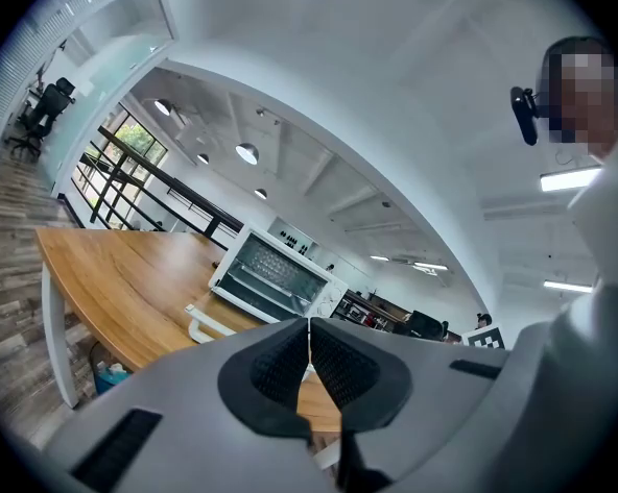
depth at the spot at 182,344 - 8.8 in
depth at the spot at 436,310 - 173.0 in
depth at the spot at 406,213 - 66.6 in
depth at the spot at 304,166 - 188.2 in
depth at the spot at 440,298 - 177.5 in
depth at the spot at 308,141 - 144.0 in
